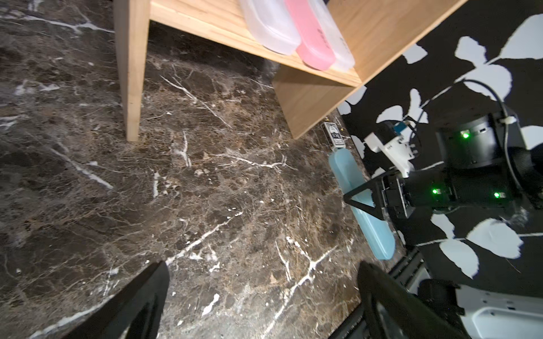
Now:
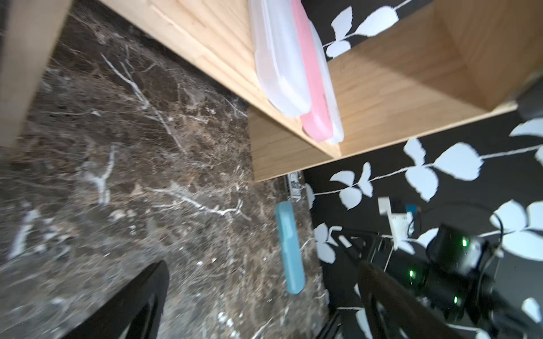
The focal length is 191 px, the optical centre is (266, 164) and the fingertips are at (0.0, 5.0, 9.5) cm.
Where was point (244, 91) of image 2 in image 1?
[243, 44]
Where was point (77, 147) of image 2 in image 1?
[165, 135]
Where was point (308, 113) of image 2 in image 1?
[301, 45]
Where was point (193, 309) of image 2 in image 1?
[265, 232]
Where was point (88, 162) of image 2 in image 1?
[173, 143]
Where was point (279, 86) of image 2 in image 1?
[267, 32]
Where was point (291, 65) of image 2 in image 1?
[273, 13]
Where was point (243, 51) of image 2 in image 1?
[235, 19]
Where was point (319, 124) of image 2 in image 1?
[316, 53]
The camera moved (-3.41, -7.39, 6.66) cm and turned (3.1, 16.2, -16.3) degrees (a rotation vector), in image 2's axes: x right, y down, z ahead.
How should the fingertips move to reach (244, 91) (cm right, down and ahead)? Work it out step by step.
Match in image 1: (243, 44)
Lens distortion: small, but non-square pixels can throw off triangulation
Depth by eye ≈ 14.8 cm
Right of the camera ≈ -1.7 cm
Down from the camera ≈ -5.3 cm
From the fingertips = (right, down, depth) - fingertips = (-1.7, -5.3, 14.8) - (0.0, 5.0, 9.5) = (-1.7, -10.3, 5.3) cm
Between the fingers? no
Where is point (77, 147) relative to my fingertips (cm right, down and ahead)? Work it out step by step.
Match in image 1: (165, 135)
Lens distortion: small
Corrected for the turn = (165, 135) rotated by (-3.1, -16.2, 16.3) degrees = (99, 99)
Shift in y = 99 - 147 = -48 px
Pixels from centre = 99 - 164 = -65 px
Depth = (focal length * move down - pixels from centre * move ahead) / shift = (191 * (-7.39) - (-65) * 6.66) / (-48) = (-1411.49 - (-432.9)) / (-48) = -978.59 / (-48) = 20.4 cm
Right of the camera ≈ -20.3 cm
Down from the camera ≈ -1.7 cm
From the fingertips = (right, down, depth) - fingertips = (-20.3, -1.7, 20.4) - (0.0, 5.0, 9.5) = (-20.3, -6.7, 10.9) cm
Between the fingers? no
